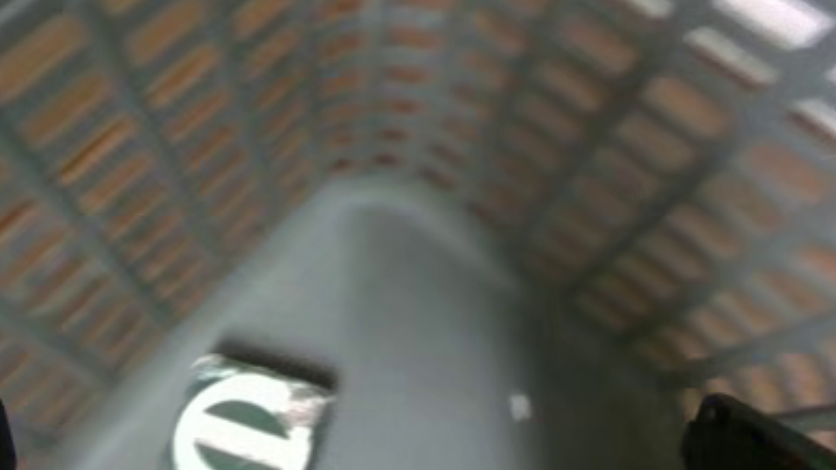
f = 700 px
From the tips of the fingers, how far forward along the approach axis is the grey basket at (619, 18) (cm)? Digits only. 14.5
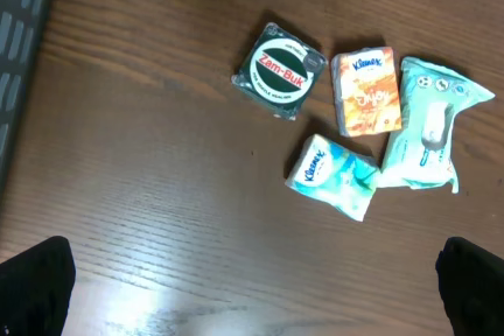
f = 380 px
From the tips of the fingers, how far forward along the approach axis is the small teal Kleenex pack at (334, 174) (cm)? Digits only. 20.1
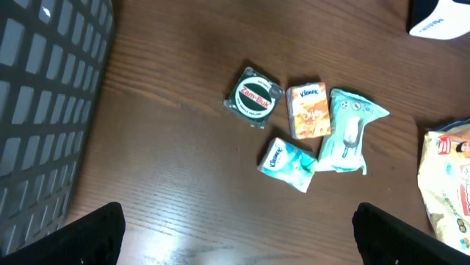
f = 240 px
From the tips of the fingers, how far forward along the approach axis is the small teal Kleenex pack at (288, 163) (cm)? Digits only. 20.1
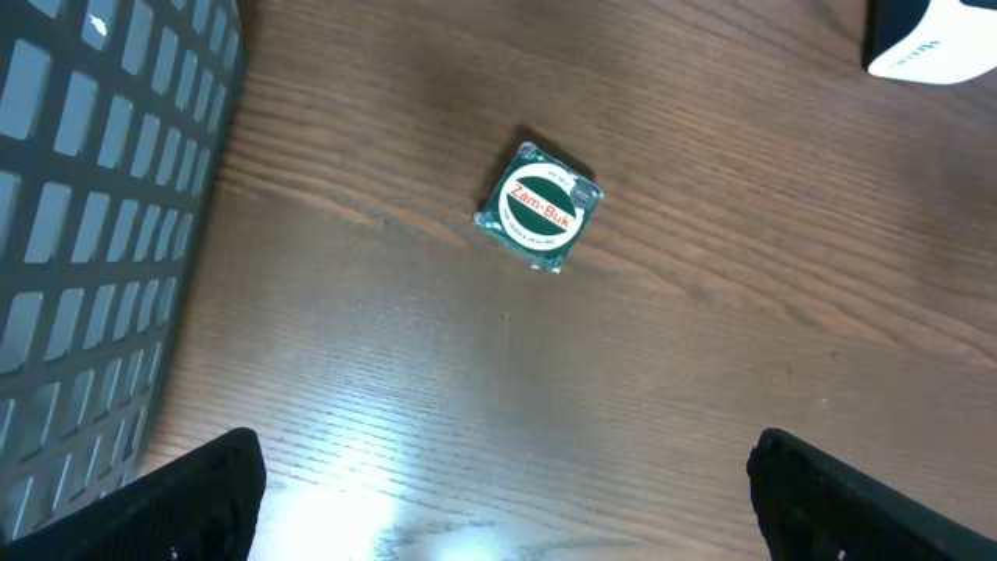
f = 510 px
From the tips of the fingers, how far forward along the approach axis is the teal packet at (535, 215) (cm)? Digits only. 23.8
